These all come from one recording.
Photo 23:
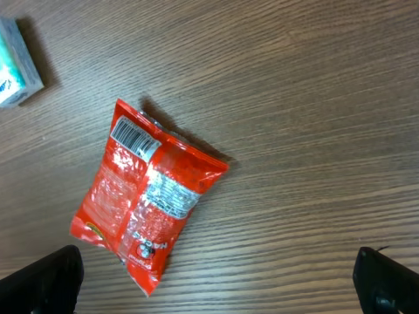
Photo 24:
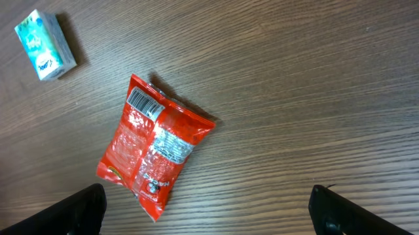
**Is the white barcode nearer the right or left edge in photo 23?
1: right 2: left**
2: left

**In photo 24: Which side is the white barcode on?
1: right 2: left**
2: left

